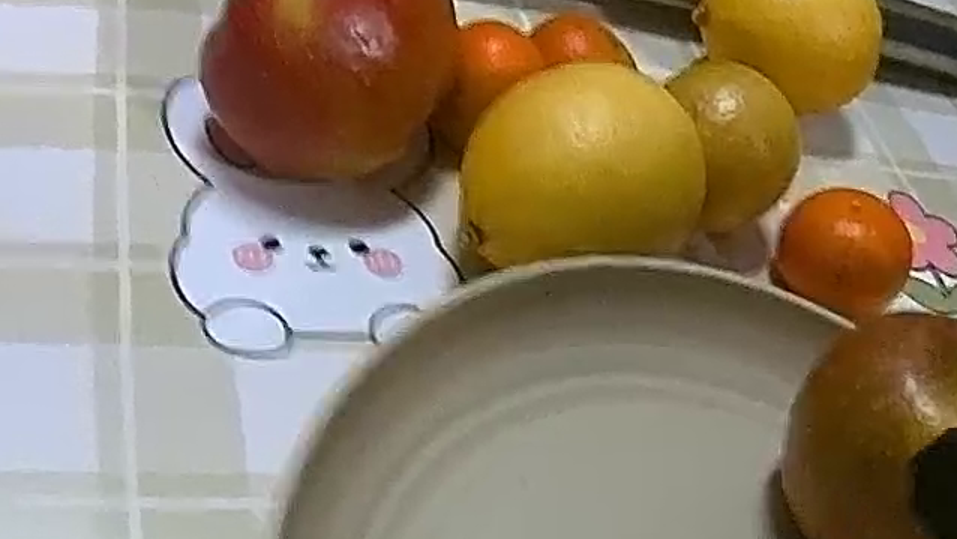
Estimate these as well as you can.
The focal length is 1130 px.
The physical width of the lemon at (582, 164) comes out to 5.8 cm.
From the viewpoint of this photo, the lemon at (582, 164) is 24.6 cm away.
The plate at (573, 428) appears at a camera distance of 24.2 cm.
